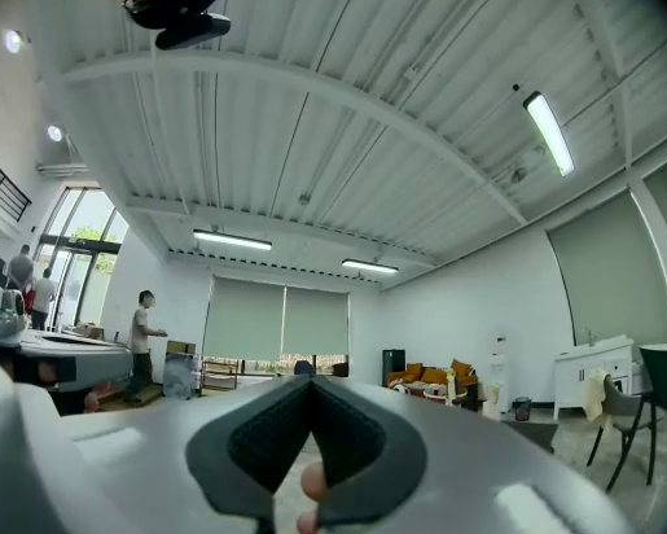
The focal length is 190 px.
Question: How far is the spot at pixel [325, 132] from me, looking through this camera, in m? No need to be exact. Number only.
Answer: 1.55

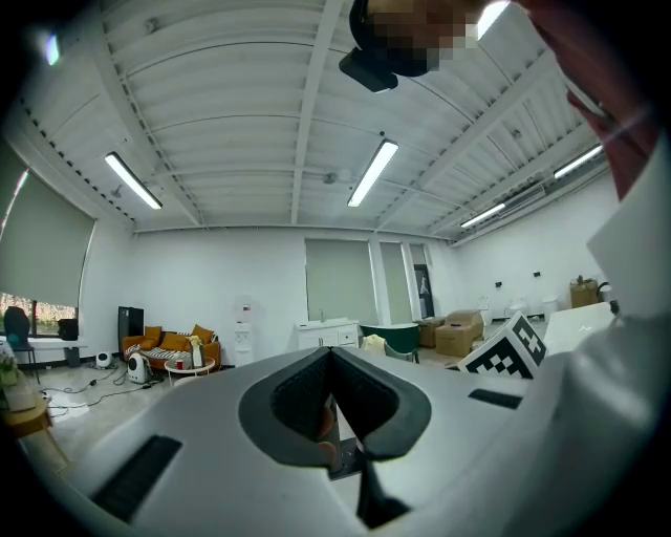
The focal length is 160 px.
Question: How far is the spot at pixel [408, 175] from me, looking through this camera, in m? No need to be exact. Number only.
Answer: 2.13

